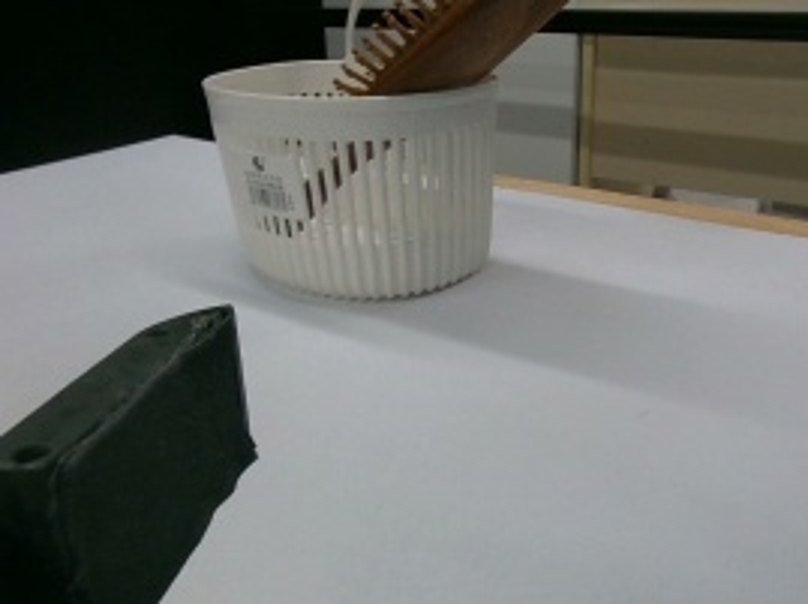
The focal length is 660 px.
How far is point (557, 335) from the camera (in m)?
0.296
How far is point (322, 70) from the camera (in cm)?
40.3
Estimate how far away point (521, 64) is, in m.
1.523
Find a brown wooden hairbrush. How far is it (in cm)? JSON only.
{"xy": [443, 40], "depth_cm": 26.7}
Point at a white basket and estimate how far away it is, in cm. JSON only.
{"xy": [358, 172], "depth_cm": 29.6}
